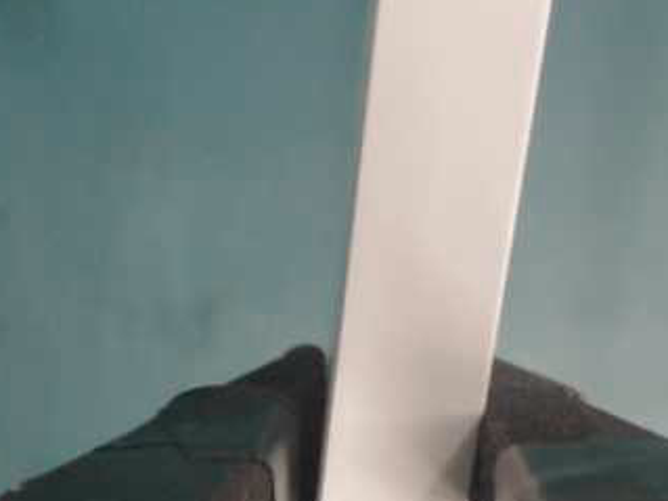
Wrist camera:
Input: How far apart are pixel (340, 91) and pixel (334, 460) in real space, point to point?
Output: About 27.9 centimeters
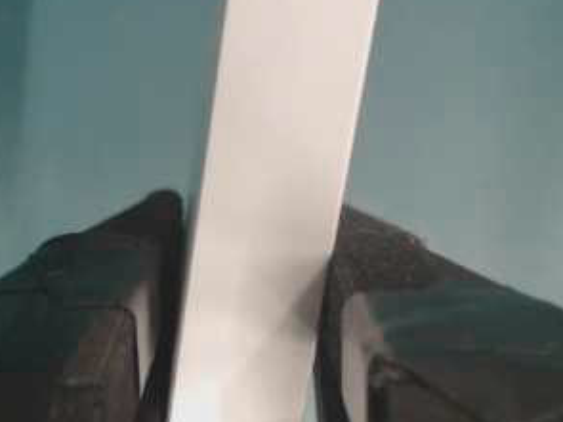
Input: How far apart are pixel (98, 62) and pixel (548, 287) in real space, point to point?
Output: About 13.3 centimeters
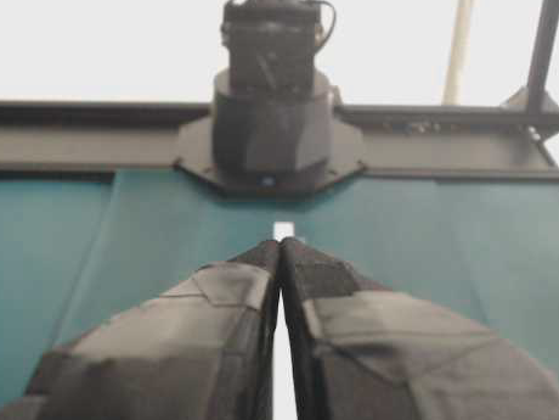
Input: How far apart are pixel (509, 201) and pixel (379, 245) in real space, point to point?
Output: About 14.8 centimeters
